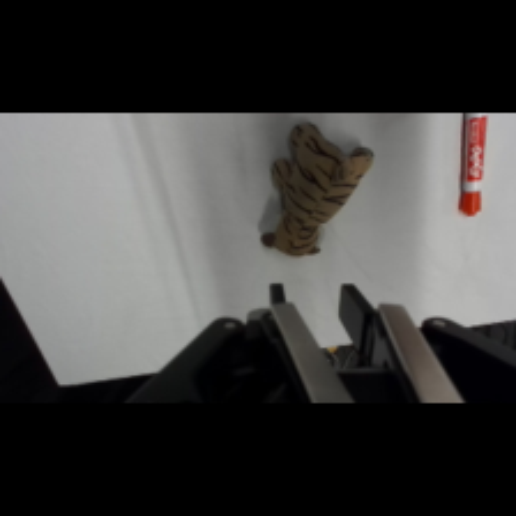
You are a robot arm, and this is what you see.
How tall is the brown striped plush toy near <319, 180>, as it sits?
Its top is 32 mm up.

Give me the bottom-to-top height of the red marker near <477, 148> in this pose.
It stands 16 mm high.

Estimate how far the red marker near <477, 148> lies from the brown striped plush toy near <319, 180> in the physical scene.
176 mm or so.

